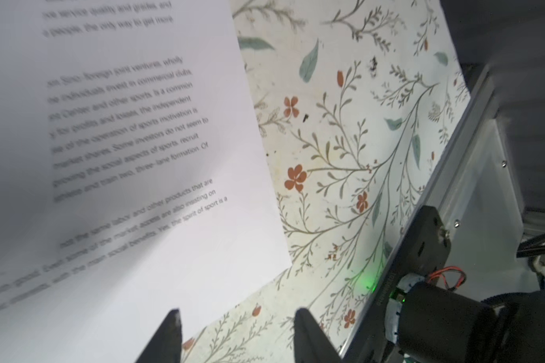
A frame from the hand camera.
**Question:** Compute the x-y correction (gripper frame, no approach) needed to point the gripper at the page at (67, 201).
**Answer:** Left by 7.5 cm, then up by 2.3 cm

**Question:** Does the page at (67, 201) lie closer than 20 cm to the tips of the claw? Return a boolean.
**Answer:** True

